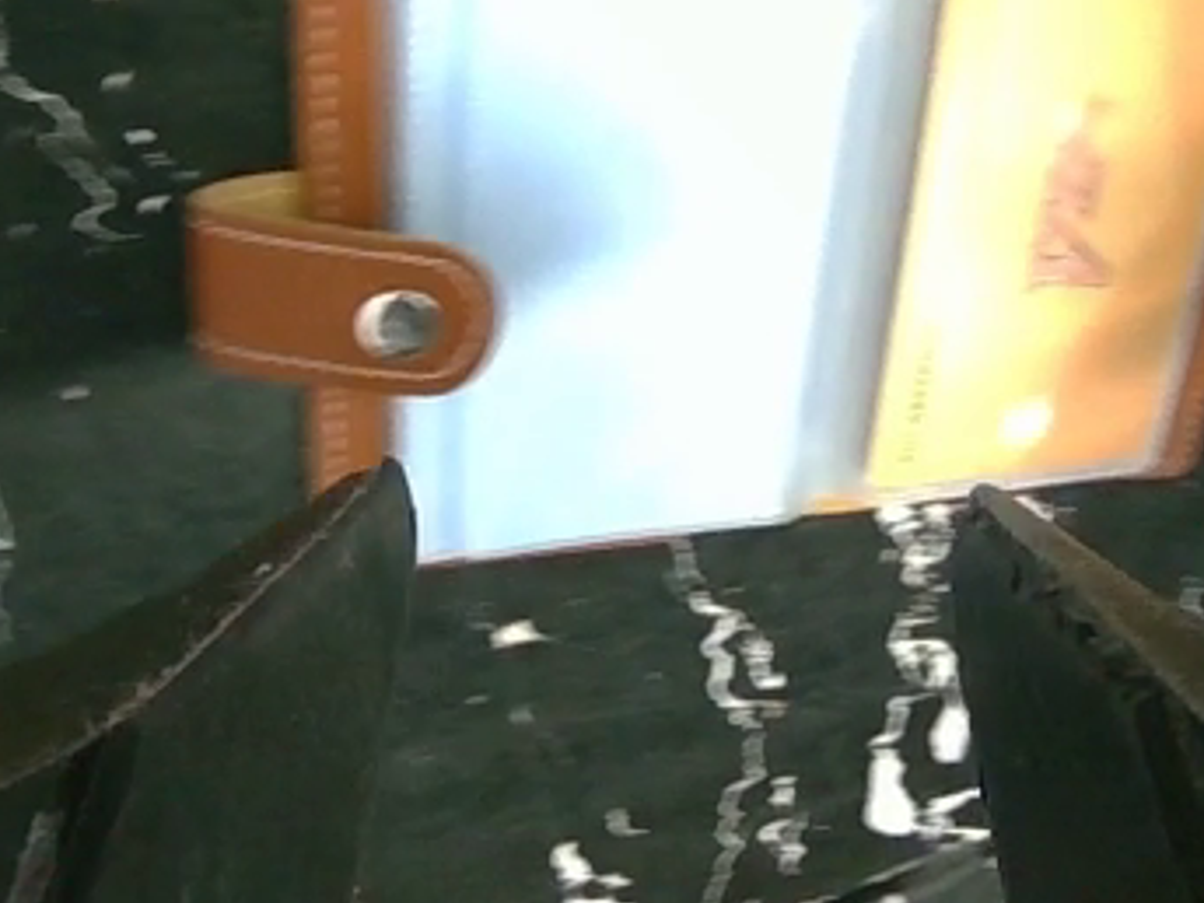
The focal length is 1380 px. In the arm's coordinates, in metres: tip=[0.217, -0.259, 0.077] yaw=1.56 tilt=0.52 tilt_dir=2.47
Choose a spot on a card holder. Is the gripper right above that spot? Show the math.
Card holder: at (712, 201)
Where the gripper would land: (551, 302)
Offset right in the picture ≈ 0.024 m
Offset up in the picture ≈ 0.012 m
Picture right, in the arm's axes = (cos(yaw), sin(yaw)) = (cos(1.56), sin(1.56)) = (0.011, 1.000)
Picture up, in the arm's axes = (-sin(yaw), cos(yaw)) = (-1.000, 0.011)
Move = offset right × picture right + offset up × picture up = 0.024 × (0.011, 1.000) + 0.012 × (-1.000, 0.011) = (-0.012, 0.024) m
New position = tip + move = (0.217, -0.259) + (-0.012, 0.024) = (0.205, -0.235) m
Distance to move = √((-0.012)² + 0.024²) = 0.027 m
Lined up (within 0.02 m)? 0.027 ≥ 0.02, so no
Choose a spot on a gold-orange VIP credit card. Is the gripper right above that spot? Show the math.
Gold-orange VIP credit card: at (1093, 89)
Where the gripper would land: (551, 302)
Offset right in the picture ≈ 0.084 m
Offset up in the picture ≈ 0.024 m
Picture right, in the arm's axes = (cos(yaw), sin(yaw)) = (cos(1.56), sin(1.56)) = (0.011, 1.000)
Picture up, in the arm's axes = (-sin(yaw), cos(yaw)) = (-1.000, 0.011)
Move = offset right × picture right + offset up × picture up = 0.084 × (0.011, 1.000) + 0.024 × (-1.000, 0.011) = (-0.023, 0.084) m
New position = tip + move = (0.217, -0.259) + (-0.023, 0.084) = (0.194, -0.175) m
Distance to move = √((-0.023)² + 0.084²) = 0.087 m
Lined up (within 0.02 m)? 0.087 ≥ 0.02, so no
